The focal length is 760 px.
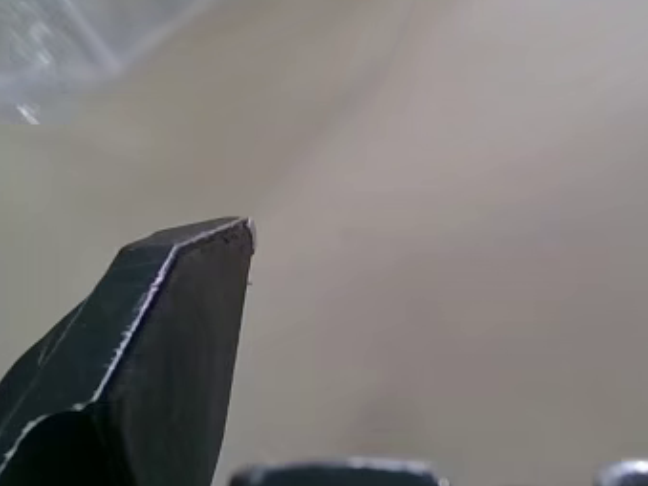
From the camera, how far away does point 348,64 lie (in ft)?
0.60

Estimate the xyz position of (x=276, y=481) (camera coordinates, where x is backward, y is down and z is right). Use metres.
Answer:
(-0.055, 0.017, -0.003)

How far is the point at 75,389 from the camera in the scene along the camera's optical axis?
0.06 metres

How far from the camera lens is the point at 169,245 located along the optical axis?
0.08 meters

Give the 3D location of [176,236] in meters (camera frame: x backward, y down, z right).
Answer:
(-0.087, -0.001, -0.016)

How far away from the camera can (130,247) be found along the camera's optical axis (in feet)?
0.27

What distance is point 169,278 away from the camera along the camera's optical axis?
7.6 cm

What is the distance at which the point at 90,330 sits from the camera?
6.9 centimetres

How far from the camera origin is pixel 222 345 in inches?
3.59

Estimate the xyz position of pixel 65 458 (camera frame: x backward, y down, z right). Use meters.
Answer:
(-0.062, 0.017, -0.020)

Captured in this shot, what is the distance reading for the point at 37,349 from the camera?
6.7cm

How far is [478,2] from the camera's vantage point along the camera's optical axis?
190 millimetres
